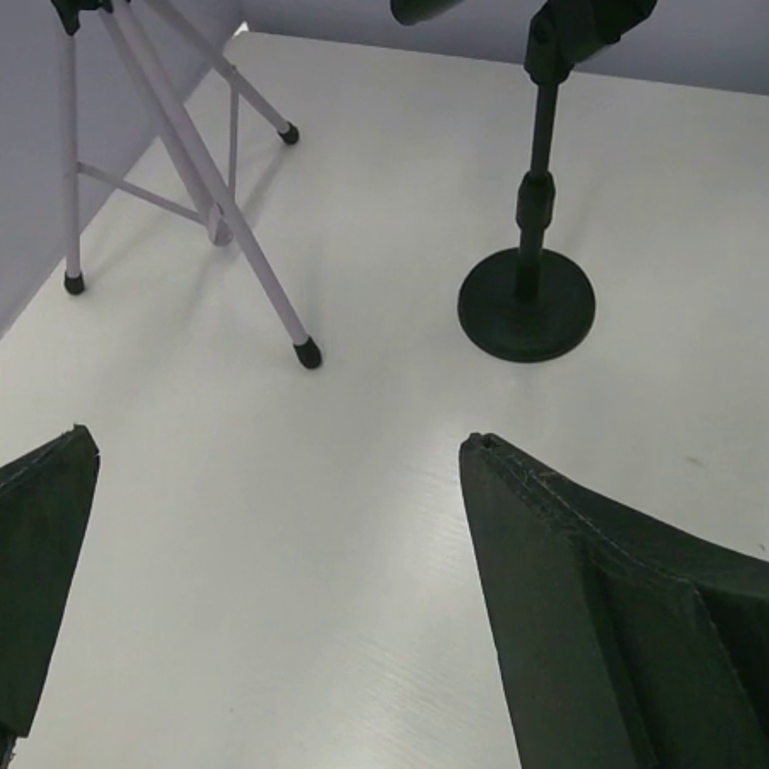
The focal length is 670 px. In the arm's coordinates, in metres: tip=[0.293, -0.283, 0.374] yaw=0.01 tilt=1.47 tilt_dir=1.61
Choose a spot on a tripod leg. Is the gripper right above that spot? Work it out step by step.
Tripod leg: at (130, 34)
Where the gripper would land: (418, 688)
Gap right in the image ≈ -0.131 m
Gap up in the image ≈ 0.356 m
Image right, in the arm's axes = (cos(yaw), sin(yaw)) = (cos(0.01), sin(0.01)) = (1.000, 0.010)
Image up, in the arm's axes = (-sin(yaw), cos(yaw)) = (-0.010, 1.000)
Move = gap right * image right + gap up * image up = -0.131 * (1.000, 0.010) + 0.356 * (-0.010, 1.000) = (-0.135, 0.355) m
New position = tip + move = (0.293, -0.283) + (-0.135, 0.355) = (0.158, 0.072) m
Distance to move = sqrt((-0.135)^2 + 0.355^2) = 0.380 m
Lined up (within 0.02 m)? 0.380 >= 0.02, so no
